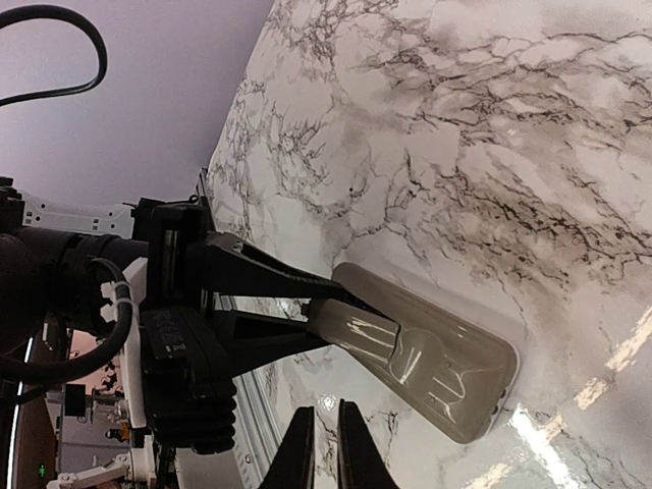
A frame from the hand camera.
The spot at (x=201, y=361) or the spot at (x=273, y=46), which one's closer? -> spot at (x=201, y=361)
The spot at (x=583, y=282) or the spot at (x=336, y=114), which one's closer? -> spot at (x=583, y=282)
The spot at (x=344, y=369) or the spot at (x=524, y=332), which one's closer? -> spot at (x=524, y=332)
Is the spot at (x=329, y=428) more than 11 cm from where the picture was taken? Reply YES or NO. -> YES.
